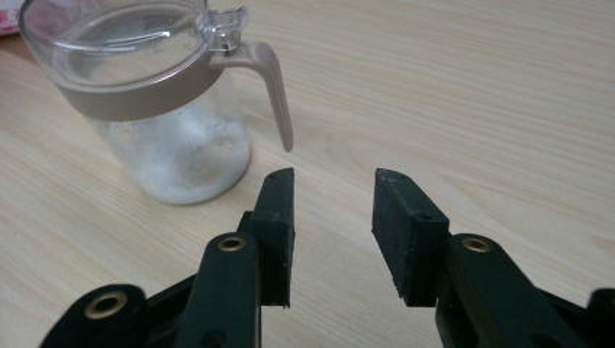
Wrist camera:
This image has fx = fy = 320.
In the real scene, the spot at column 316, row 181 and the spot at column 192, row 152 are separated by 8.1 cm, point to point.
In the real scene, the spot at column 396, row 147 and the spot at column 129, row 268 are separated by 18.6 cm, point to point.
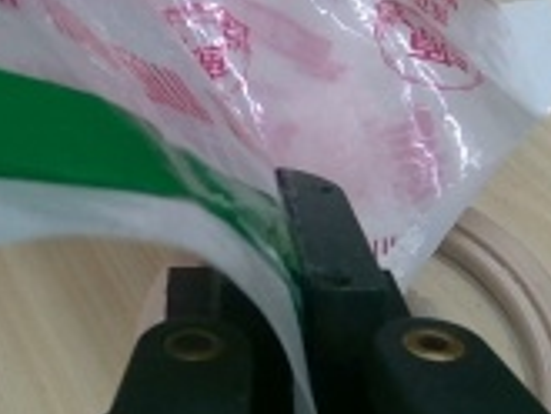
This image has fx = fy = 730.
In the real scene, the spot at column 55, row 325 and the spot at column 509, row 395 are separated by 18.2 cm, point to point.
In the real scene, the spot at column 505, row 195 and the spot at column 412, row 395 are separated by 20.3 cm, point to point.
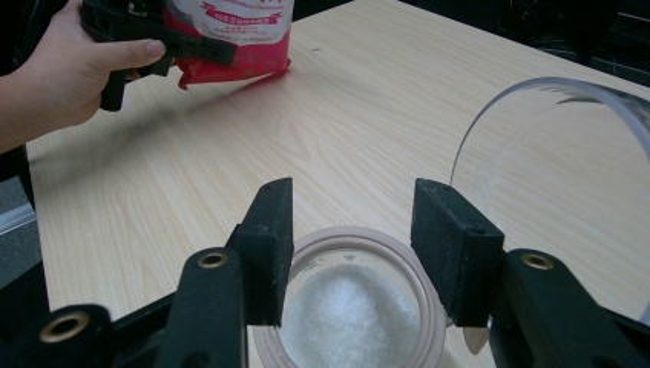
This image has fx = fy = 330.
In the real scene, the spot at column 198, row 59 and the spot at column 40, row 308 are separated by 28.3 cm, point to point.
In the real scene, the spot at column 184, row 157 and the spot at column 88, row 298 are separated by 15.4 cm, point to point.
